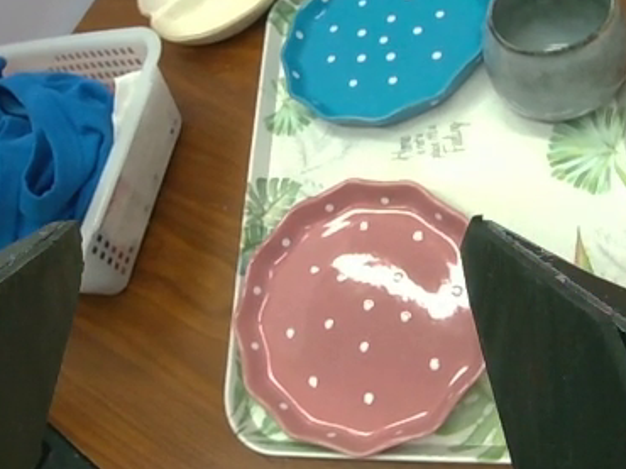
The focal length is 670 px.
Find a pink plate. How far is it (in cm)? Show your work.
Position in the image: (354, 329)
Edges: (339, 185), (371, 452)
Size in pixels = √((371 − 339)² + (452 − 185)²) = 269 px
Real size ≈ 19.3 cm
Distance = focal length × real size / size in pixels = 670 × 19.3 / 269 = 48.1 cm
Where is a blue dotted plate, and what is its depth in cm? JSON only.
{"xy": [388, 38], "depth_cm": 59.3}
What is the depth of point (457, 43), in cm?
55.3
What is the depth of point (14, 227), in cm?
52.9
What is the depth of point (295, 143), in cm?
59.9
